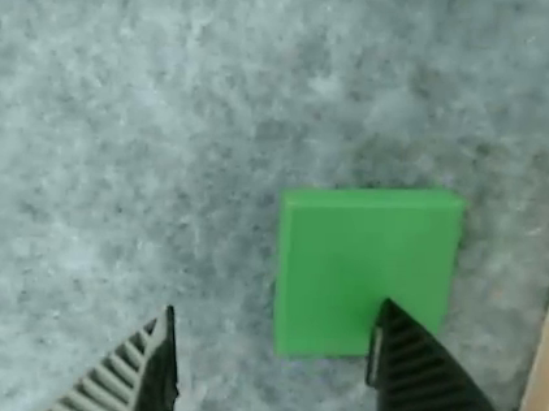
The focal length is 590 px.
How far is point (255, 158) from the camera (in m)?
0.117
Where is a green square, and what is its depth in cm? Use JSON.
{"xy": [357, 246], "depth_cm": 11.4}
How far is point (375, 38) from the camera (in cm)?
11.1
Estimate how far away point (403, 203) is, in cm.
11.2
